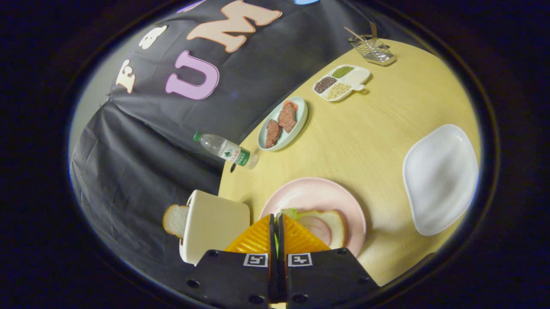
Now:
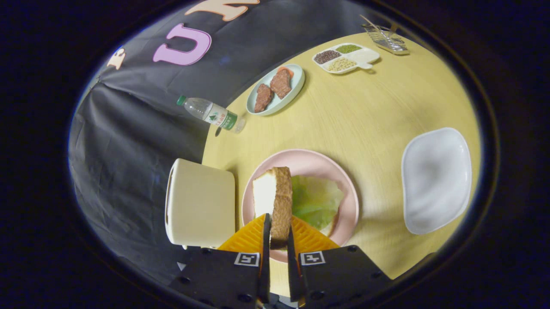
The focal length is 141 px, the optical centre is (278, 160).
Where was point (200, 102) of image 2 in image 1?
[214, 139]
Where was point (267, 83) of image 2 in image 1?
[275, 118]
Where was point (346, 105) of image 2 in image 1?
[346, 131]
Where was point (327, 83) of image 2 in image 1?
[328, 112]
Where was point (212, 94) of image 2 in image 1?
[226, 130]
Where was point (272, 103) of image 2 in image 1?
[281, 138]
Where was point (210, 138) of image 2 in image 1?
[226, 174]
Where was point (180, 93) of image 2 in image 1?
[195, 129]
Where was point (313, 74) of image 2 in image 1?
[314, 104]
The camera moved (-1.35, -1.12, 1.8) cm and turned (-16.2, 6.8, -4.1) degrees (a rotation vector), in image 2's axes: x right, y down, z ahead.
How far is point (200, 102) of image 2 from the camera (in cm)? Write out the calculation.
Same point in image 1: (214, 139)
Lens distortion: too large to triangulate
Estimated depth ≈ 31.3 cm
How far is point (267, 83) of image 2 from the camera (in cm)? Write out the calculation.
Same point in image 1: (275, 118)
Lens distortion: too large to triangulate
Estimated depth ≈ 41.8 cm
